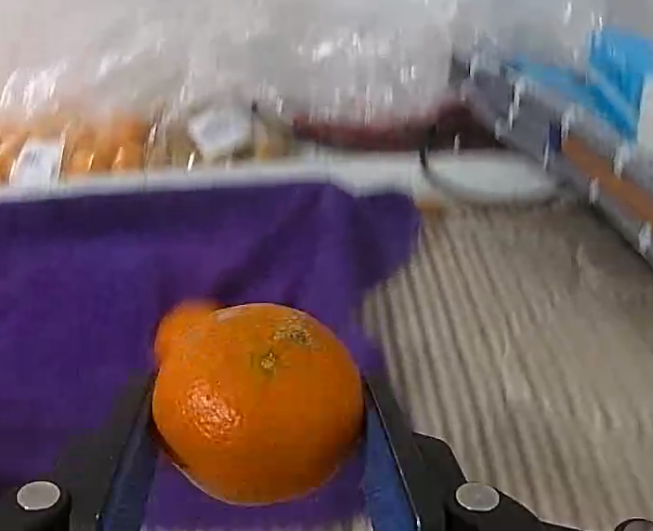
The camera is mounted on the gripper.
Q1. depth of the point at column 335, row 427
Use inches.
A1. roughly 3.9 inches

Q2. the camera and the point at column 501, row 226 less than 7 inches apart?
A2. no

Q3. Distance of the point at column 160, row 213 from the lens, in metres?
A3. roughly 0.353 metres

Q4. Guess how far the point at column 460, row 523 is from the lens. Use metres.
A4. roughly 0.075 metres

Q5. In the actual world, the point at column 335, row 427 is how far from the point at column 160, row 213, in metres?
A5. roughly 0.281 metres

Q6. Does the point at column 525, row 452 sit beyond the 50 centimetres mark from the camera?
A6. no

